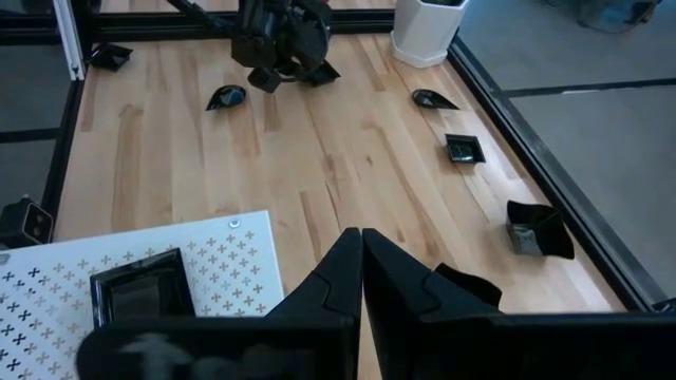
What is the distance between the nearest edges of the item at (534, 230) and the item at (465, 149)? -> 0.097 m
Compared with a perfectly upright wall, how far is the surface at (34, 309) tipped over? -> 89°
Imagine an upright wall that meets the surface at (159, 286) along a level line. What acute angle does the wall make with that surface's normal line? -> 2°
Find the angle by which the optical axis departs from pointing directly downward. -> 36°
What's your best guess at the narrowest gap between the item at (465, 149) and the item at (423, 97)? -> 0.077 m
